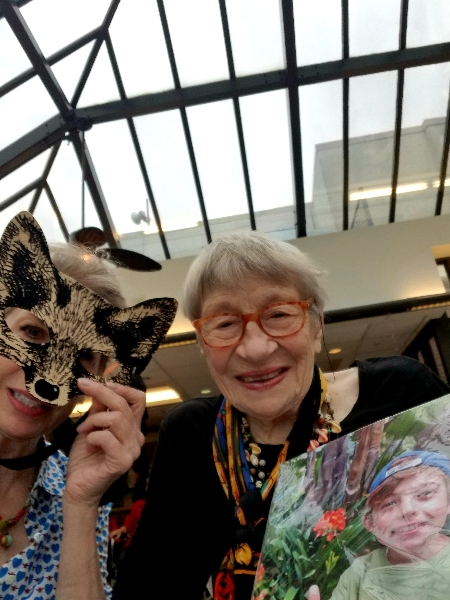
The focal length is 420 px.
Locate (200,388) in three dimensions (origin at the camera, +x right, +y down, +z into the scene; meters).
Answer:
(-0.46, 1.65, 7.82)

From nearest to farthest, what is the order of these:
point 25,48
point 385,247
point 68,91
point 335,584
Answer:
1. point 335,584
2. point 25,48
3. point 68,91
4. point 385,247

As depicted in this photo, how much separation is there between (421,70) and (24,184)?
5.07 meters

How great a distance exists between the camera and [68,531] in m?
0.84

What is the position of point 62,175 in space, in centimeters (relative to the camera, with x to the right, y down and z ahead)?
(-216, -166, 560)

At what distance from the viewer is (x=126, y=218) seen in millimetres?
6094

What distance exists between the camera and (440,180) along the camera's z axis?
5930 millimetres

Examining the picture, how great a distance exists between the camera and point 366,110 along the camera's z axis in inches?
214

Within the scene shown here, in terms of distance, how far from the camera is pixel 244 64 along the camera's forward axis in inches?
195

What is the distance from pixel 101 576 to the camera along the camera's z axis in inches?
34.9

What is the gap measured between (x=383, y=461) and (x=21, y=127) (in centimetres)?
526

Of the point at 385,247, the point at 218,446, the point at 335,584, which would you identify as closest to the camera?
the point at 335,584

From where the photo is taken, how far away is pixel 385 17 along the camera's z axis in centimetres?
473

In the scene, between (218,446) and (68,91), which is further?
(68,91)

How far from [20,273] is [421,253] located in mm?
5912

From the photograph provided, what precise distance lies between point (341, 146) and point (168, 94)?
7.78 feet

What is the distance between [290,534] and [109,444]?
0.47 m

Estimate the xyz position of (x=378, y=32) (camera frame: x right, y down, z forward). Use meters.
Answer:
(1.75, -3.04, 4.79)

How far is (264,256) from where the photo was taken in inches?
37.2

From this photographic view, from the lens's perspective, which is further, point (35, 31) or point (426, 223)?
point (426, 223)

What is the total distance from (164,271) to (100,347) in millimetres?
5292

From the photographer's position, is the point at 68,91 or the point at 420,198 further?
the point at 420,198

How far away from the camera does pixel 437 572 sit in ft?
1.18
